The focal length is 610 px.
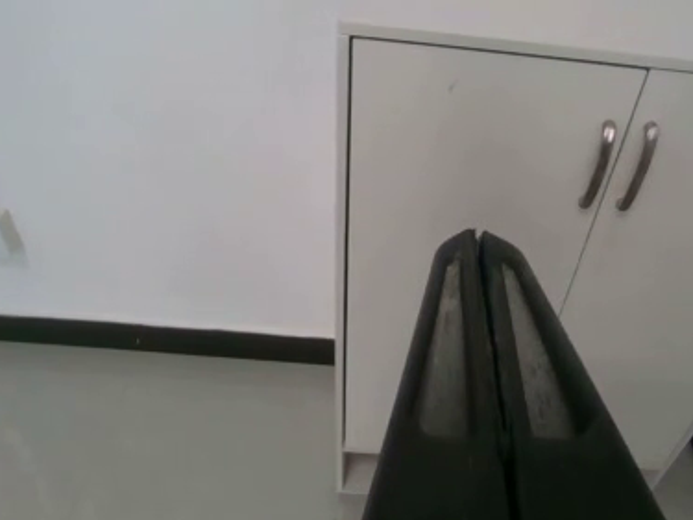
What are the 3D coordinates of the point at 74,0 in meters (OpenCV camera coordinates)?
(-0.325, -0.313, 0.796)

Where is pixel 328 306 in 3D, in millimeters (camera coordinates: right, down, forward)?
(-30, 83, 1106)

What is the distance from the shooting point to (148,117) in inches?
35.09

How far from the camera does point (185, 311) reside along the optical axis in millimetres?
1150

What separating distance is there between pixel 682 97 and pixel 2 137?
89.1 centimetres

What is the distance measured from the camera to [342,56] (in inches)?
19.22

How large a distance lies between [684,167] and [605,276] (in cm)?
14.8

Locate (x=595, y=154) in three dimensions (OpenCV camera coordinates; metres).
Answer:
(0.228, -0.097, 0.535)

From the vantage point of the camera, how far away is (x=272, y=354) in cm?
120.0

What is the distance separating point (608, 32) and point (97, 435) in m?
1.01

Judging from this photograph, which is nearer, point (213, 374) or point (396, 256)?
point (396, 256)

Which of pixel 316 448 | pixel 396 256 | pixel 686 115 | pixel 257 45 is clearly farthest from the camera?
pixel 316 448

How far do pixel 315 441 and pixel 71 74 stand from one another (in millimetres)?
681

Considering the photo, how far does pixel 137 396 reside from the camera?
3.785ft

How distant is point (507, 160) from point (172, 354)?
2.859 feet

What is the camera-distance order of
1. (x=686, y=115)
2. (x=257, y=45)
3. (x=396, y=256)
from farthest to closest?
1. (x=257, y=45)
2. (x=396, y=256)
3. (x=686, y=115)

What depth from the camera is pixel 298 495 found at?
102.1 centimetres

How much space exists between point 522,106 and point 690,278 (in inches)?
11.65

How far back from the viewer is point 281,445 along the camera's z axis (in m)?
1.09

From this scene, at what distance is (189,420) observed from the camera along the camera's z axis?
1119mm

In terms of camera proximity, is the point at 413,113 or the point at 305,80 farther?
the point at 305,80

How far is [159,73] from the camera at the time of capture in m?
0.84

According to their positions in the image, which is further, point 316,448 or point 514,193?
point 316,448
